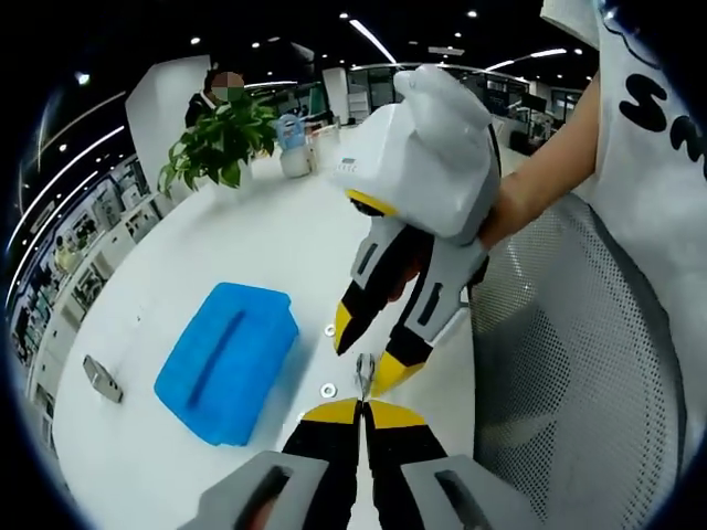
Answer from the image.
depth of the spot at pixel (x=246, y=262): 37.1 cm
further back: the spot at pixel (x=386, y=338) or the spot at pixel (x=333, y=276): The spot at pixel (x=333, y=276)
depth reading for the spot at pixel (x=186, y=339): 20.5 cm
the spot at pixel (x=199, y=392) to the spot at pixel (x=547, y=170) straight line: 40.5 cm
the spot at pixel (x=186, y=339)–the spot at pixel (x=189, y=417) distance: 9.6 cm
